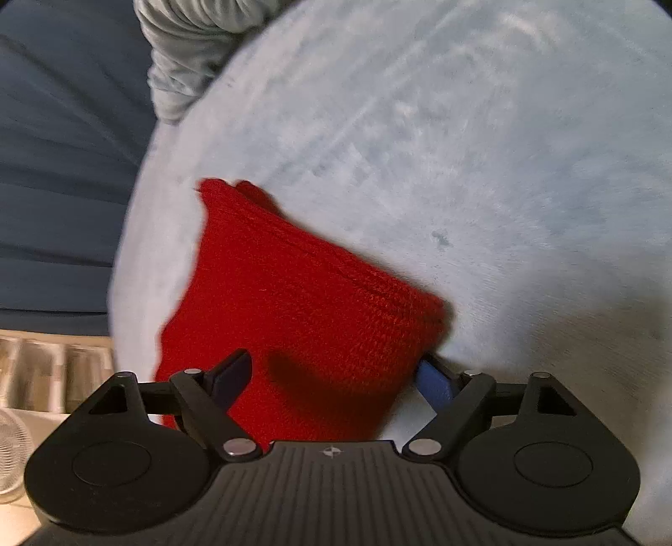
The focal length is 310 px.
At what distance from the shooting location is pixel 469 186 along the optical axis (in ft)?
0.47

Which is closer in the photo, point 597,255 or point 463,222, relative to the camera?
point 597,255

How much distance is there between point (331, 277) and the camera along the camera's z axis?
17.4 centimetres

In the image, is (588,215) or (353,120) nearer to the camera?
(588,215)

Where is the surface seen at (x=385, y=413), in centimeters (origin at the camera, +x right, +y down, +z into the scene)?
(2.7, 6.9, 15.6)

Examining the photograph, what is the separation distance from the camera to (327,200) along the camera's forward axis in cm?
21.7

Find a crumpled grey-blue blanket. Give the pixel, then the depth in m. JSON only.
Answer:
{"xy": [185, 55], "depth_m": 0.452}

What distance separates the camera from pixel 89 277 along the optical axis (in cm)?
100.9

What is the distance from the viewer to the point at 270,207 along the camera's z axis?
26.3cm

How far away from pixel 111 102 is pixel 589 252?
1.33 m

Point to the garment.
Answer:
(303, 319)

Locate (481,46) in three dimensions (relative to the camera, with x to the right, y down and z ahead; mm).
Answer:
(91, -146, 138)

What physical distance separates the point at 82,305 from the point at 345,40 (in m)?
1.38

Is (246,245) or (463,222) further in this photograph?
(246,245)

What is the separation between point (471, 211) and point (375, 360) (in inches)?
3.52

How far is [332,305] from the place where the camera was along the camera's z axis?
17.0 centimetres

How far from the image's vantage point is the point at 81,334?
3.430ft

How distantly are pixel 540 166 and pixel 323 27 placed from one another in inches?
11.65

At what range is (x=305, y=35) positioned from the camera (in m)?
0.29
